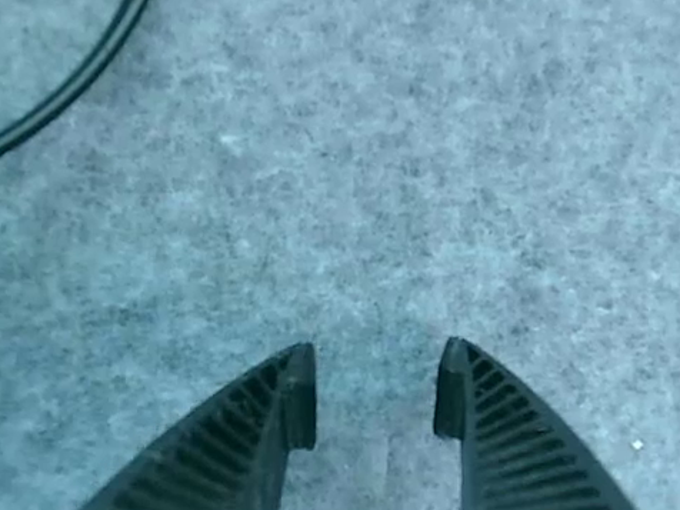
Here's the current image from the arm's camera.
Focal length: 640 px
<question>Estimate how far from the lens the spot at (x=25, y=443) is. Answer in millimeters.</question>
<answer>approximately 119 mm</answer>
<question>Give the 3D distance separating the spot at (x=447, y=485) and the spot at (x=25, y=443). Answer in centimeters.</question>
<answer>approximately 7.8 cm</answer>
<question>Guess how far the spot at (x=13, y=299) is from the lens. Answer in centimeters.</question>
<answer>approximately 12.1 cm</answer>
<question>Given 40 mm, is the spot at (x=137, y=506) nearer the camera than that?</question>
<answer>no</answer>
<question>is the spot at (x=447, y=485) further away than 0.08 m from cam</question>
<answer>yes</answer>
